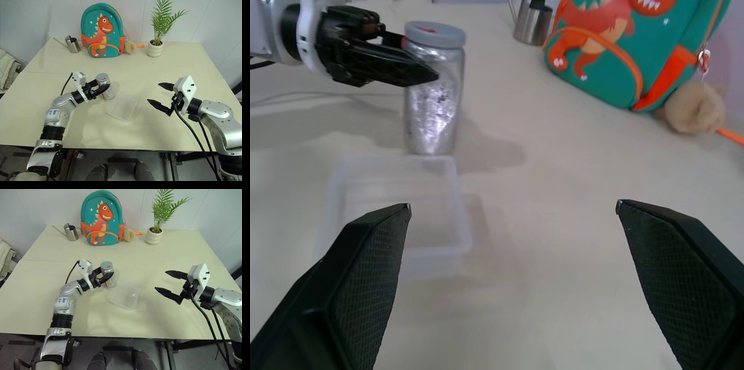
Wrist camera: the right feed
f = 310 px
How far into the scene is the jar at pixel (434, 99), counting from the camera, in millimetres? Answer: It's about 288 mm away.
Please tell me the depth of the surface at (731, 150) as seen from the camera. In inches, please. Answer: Roughly 19.1 in from the viewpoint.
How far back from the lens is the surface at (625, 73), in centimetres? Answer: Estimated at 47.7 cm.
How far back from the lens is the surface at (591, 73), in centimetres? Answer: 50.7 cm, roughly.
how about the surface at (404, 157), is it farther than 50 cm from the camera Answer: no
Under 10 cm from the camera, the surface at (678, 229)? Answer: yes
